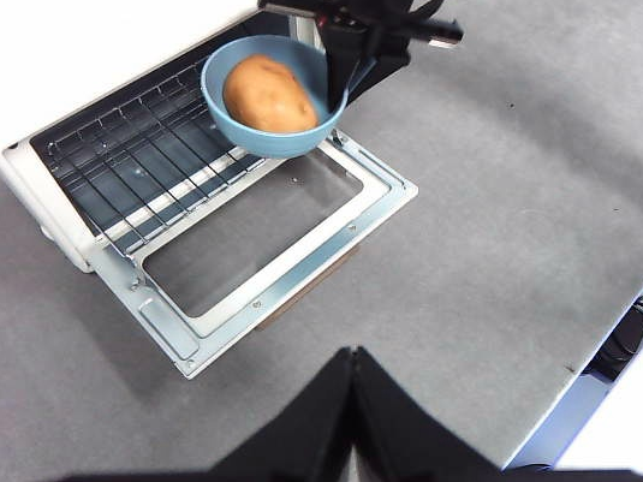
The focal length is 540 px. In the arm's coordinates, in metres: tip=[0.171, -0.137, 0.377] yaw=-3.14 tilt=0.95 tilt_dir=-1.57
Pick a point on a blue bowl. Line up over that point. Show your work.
Blue bowl: at (273, 144)
Spot straight below the gripper: below the picture
Offset right in the picture: about -0.069 m
Offset up in the picture: about 0.304 m
Picture right, in the arm's axes = (cos(yaw), sin(yaw)) = (cos(-3.14), sin(-3.14)) = (-1.000, -0.002)
Picture up, in the arm's axes = (-sin(yaw), cos(yaw)) = (0.002, -1.000)
Move = offset right * picture right + offset up * picture up = -0.069 * (-1.000, -0.002) + 0.304 * (0.002, -1.000) = (0.070, -0.304) m
Target = tip + move = (0.171, -0.137) + (0.070, -0.304) = (0.241, -0.441) m
Distance to move = sqrt(0.070^2 + (-0.304)^2) = 0.312 m
Lined up before moving (within 0.02 m)? 0.312 >= 0.02, so no
